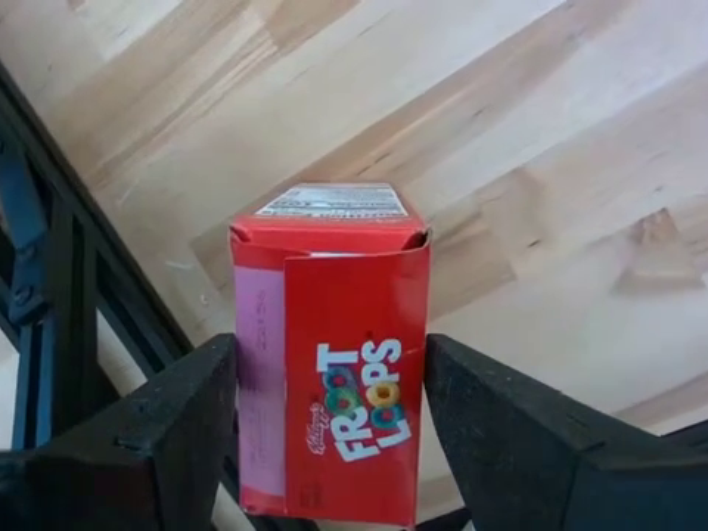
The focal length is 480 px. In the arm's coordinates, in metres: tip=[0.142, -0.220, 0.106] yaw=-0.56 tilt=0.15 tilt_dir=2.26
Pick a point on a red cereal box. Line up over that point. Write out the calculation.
Red cereal box: pixel (331, 251)
Spot straight below the gripper: (331, 353)
Gap right in the picture ≈ 0.000 m
Gap up in the picture ≈ 0.025 m
Picture right, in the arm's axes = (cos(yaw), sin(yaw)) = (cos(-0.56), sin(-0.56)) = (0.847, -0.531)
Picture up, in the arm's axes = (-sin(yaw), cos(yaw)) = (0.531, 0.847)
Move = gap right · picture right + gap up · picture up = 0.000 · (0.847, -0.531) + 0.025 · (0.531, 0.847) = (0.013, 0.021) m
Goal = tip + move = (0.142, -0.220) + (0.013, 0.021) = (0.155, -0.199) m
Distance to move = √(0.013² + 0.021²) = 0.025 m
Already lined up (within 0.02 m)? 0.025 ≥ 0.02, so no
